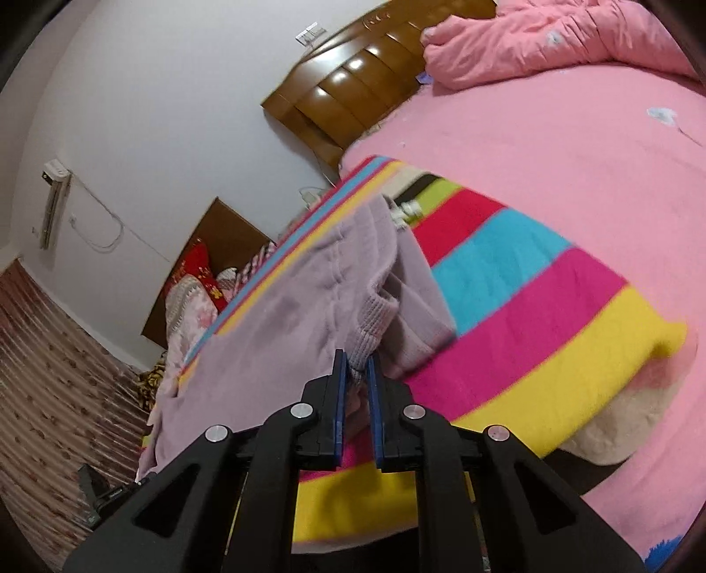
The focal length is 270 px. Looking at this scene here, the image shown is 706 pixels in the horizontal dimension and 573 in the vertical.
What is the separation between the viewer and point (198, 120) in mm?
1207

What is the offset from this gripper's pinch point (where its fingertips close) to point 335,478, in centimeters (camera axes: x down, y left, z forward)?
(7.4, 1.3, 0.6)

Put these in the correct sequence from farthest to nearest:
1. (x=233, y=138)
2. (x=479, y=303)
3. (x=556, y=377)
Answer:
(x=233, y=138) > (x=479, y=303) > (x=556, y=377)

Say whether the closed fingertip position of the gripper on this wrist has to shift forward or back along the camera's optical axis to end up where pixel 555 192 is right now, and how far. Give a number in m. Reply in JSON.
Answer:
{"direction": "forward", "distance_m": 0.110}

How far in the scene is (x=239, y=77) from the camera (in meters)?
1.114

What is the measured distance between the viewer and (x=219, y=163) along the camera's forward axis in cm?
138.5

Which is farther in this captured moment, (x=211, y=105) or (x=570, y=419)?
(x=211, y=105)

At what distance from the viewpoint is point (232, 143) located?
1339mm

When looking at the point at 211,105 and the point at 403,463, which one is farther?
the point at 211,105

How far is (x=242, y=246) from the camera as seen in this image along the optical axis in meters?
1.678

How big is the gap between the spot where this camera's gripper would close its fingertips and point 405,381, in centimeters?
3.5

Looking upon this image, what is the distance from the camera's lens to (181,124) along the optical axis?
1187 mm

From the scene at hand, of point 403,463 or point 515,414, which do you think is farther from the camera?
point 515,414

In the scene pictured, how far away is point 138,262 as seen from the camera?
5.239 ft

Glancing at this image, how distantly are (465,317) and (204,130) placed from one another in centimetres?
177.7

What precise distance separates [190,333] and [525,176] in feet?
5.190

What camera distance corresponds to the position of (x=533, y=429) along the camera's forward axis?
0.082m

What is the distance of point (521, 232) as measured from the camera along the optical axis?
5.68 inches

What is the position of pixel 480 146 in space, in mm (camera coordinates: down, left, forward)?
(-266, -227, 412)

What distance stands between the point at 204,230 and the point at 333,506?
1821mm

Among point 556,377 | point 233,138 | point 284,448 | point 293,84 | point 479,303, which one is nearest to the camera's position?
point 284,448

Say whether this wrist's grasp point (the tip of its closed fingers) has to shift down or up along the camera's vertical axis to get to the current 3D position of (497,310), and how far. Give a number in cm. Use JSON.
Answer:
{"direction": "up", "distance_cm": 2.7}

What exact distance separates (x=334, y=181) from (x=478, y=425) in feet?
5.317

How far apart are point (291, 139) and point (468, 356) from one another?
1.633 meters

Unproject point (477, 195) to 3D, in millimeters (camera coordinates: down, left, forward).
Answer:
(-79, -99, 197)

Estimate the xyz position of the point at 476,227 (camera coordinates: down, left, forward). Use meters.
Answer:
(-0.046, -0.086, 0.177)
